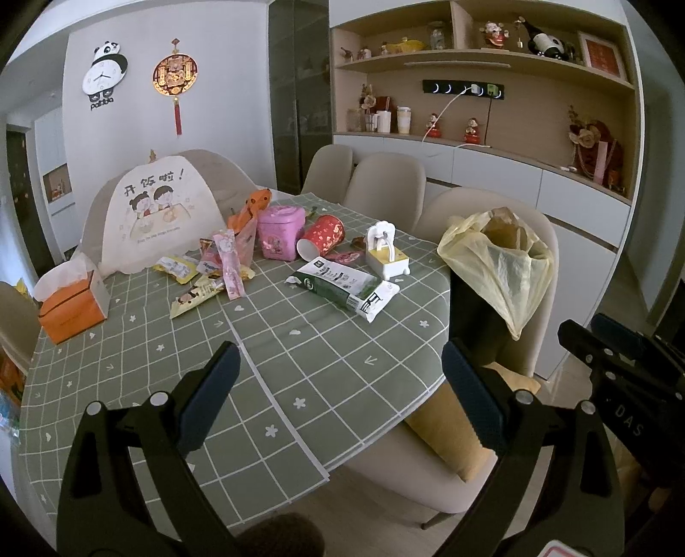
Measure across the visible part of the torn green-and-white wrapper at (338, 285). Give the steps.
Physical span ≈ 6.3 cm
Endpoints: (331, 302), (348, 266)
Span in pixels = √((348 - 331)² + (302 - 266)²) = 40 px
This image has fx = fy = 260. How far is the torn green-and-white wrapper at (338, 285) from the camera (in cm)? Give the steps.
Depth = focal length × physical span / span in pixels = 260 × 6.3 / 40 = 41.0 cm
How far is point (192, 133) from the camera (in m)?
1.652
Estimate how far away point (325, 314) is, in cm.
37.2
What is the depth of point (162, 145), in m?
1.524
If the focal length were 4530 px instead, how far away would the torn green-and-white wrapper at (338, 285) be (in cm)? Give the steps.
Depth = focal length × physical span / span in pixels = 4530 × 6.3 / 40 = 713.5 cm
